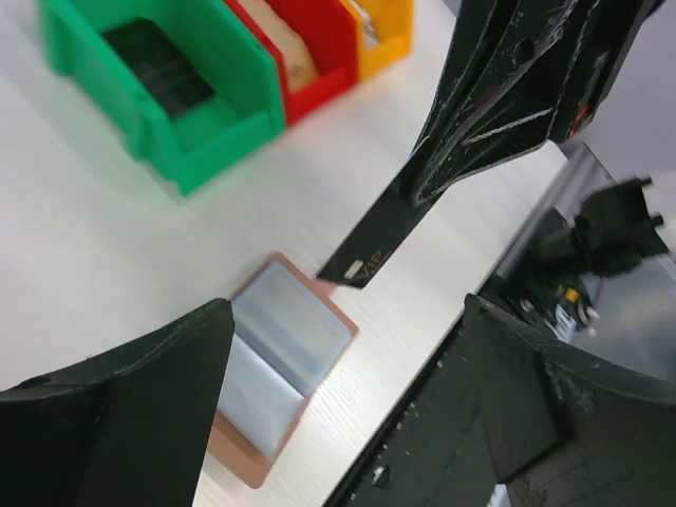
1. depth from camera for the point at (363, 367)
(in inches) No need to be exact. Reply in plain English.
The point at (363, 367) appears at a camera distance of 15 inches.
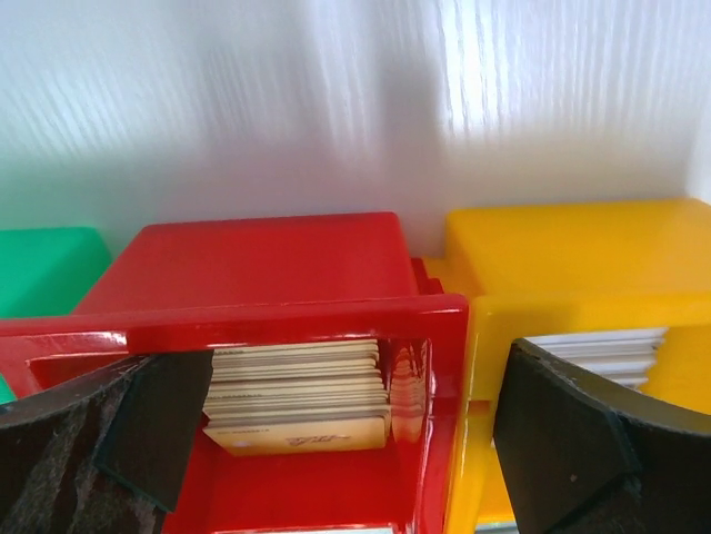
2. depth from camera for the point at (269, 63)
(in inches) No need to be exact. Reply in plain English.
The point at (269, 63) appears at a camera distance of 6 inches.
